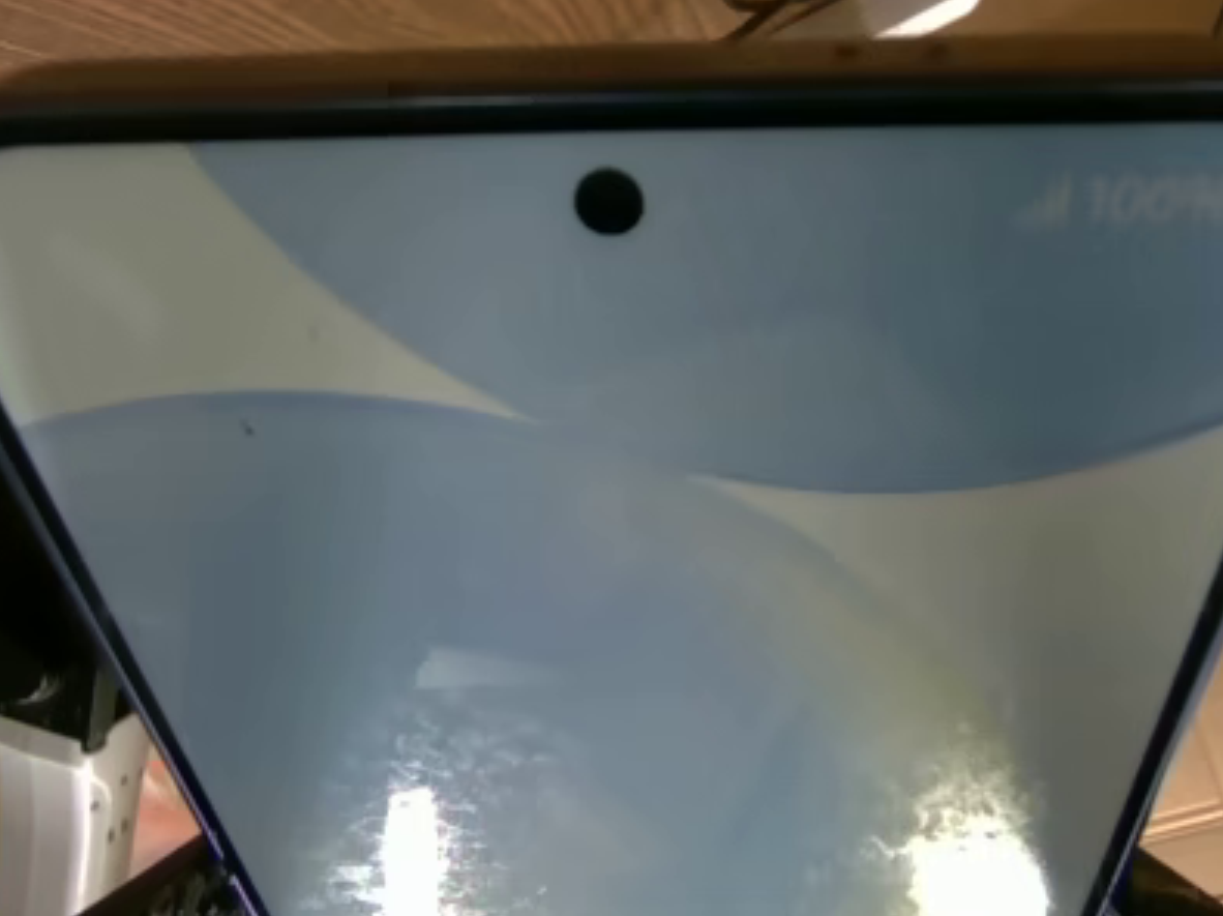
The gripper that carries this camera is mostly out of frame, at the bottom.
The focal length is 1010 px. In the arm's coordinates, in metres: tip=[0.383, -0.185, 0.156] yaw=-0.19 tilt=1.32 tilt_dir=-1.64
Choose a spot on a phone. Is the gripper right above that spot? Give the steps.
Phone: at (647, 420)
Spot straight below the gripper: (678, 883)
Error right in the picture ~ 0.018 m (measured in the arm's xy plane; from this camera angle, the point appears left of the landing spot)
Error up in the picture ~ 0.030 m
Picture right, in the arm's axes = (cos(yaw), sin(yaw)) = (cos(-0.19), sin(-0.19)) = (0.982, -0.189)
Picture up, in the arm's axes = (-sin(yaw), cos(yaw)) = (0.189, 0.982)
Move = error right * picture right + error up * picture up = 0.018 * (0.982, -0.189) + 0.030 * (0.189, 0.982) = (0.023, 0.026) m
Goal = tip + move = (0.383, -0.185) + (0.023, 0.026) = (0.406, -0.159) m
Distance to move = sqrt(0.023**2 + 0.026**2) = 0.035 m
Lined up (within 0.02 m)? 0.035 >= 0.02, so no
